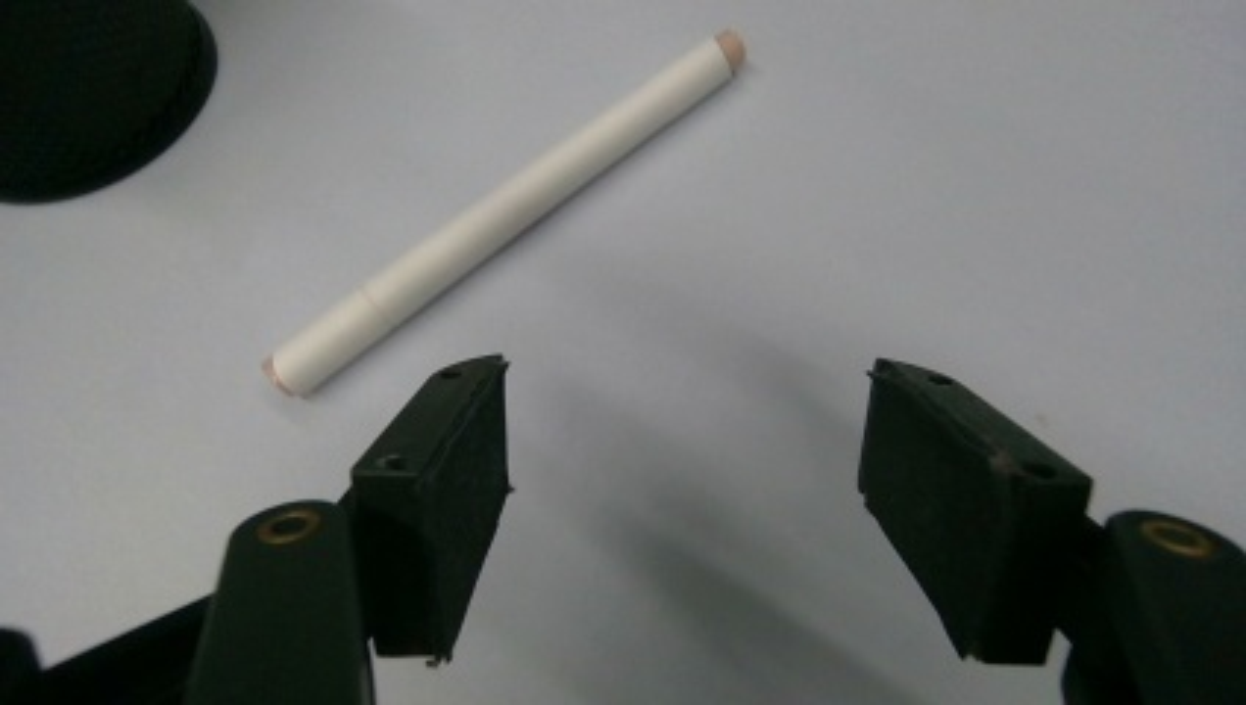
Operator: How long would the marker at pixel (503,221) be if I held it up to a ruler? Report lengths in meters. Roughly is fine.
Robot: 0.15 meters, roughly.
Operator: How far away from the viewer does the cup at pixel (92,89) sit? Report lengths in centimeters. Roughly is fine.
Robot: Around 16 centimeters.
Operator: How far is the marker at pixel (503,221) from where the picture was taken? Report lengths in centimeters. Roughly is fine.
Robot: The marker at pixel (503,221) sits about 16 centimeters away.
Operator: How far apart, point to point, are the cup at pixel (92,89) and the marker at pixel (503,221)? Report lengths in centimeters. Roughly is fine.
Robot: Around 11 centimeters.
